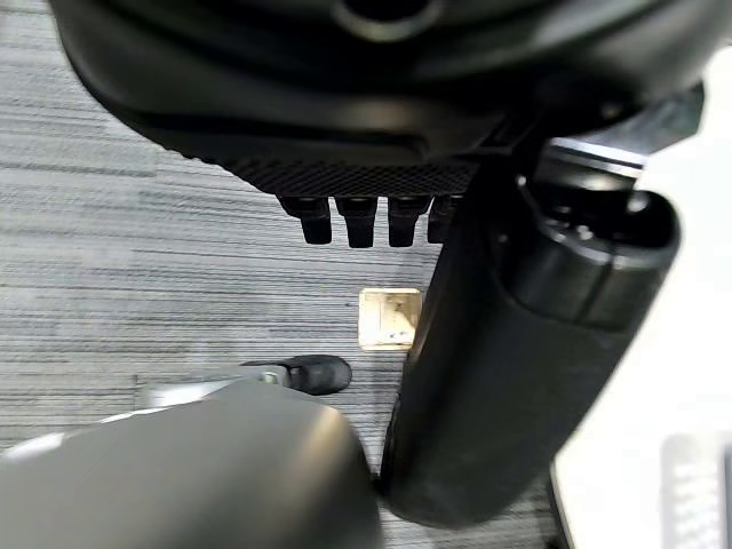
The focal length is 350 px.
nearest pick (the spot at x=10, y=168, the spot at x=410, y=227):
spot at x=410, y=227
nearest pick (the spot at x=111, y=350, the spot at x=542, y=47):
spot at x=542, y=47
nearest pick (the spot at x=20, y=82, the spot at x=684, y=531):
spot at x=684, y=531
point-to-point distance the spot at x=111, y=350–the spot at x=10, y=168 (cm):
35.3
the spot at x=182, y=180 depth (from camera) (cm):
61.6
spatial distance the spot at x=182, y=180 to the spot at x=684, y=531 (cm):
79.7
